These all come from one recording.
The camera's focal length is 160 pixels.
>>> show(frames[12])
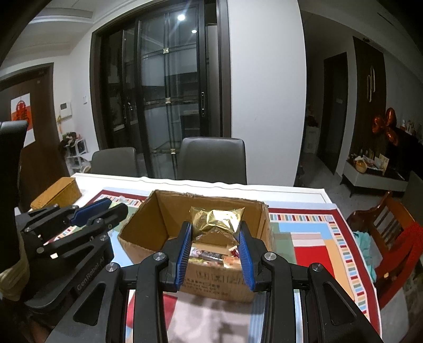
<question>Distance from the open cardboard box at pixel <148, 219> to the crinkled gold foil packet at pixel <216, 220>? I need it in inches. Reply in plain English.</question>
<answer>About 9.4 inches apart.</answer>
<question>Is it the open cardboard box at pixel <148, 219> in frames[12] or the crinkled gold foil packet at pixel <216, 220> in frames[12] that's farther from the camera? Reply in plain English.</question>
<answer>The open cardboard box is the more distant one.</answer>
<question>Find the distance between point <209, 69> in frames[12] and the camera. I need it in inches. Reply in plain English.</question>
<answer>It's roughly 44.5 inches from the lens.</answer>
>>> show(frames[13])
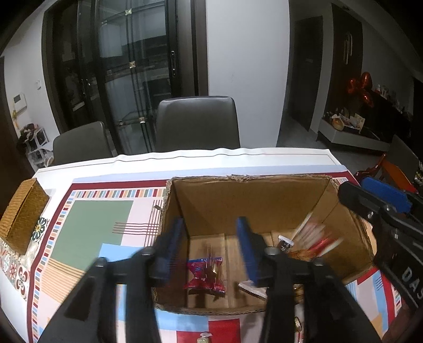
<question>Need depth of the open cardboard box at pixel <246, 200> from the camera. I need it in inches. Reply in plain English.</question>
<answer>The camera is 8.6 inches from the open cardboard box at pixel <246, 200>.</answer>
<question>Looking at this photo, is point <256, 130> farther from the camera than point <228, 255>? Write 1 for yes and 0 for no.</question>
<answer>1</answer>
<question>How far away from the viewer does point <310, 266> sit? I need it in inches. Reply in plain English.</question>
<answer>Close to 2.6 inches.</answer>
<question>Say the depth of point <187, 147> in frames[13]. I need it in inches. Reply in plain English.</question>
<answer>Its depth is about 29.6 inches.</answer>
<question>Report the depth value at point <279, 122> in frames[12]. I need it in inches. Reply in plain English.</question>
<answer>Looks like 45.2 inches.</answer>
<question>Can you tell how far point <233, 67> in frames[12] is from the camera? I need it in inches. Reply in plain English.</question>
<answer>39.5 inches.</answer>
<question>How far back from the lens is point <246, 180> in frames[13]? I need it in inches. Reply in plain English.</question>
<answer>Point <246, 180> in frames[13] sits about 7.7 inches away.</answer>
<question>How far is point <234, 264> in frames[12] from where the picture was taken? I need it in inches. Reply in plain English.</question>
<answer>11.1 inches.</answer>
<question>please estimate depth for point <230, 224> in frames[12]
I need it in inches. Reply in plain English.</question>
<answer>Point <230, 224> in frames[12] sits about 4.7 inches away.</answer>
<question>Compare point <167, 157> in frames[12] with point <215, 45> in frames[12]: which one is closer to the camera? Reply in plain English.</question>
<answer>Point <215, 45> in frames[12] is nearer.</answer>
